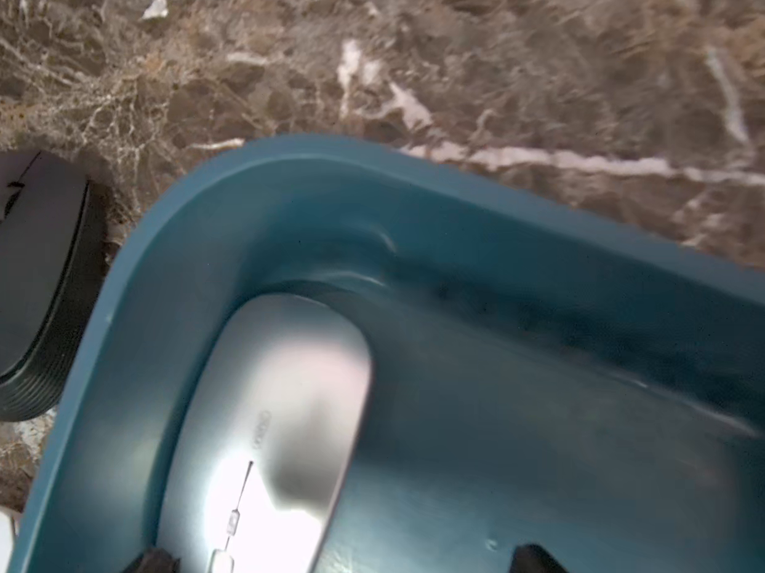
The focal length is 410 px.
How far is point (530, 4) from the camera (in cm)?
15.0
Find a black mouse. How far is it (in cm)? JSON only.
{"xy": [14, 276], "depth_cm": 14.8}
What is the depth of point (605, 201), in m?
0.145
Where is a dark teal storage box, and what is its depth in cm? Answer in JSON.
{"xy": [633, 406], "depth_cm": 13.9}
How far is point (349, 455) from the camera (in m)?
0.131
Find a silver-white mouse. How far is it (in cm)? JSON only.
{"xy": [272, 419], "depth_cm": 13.3}
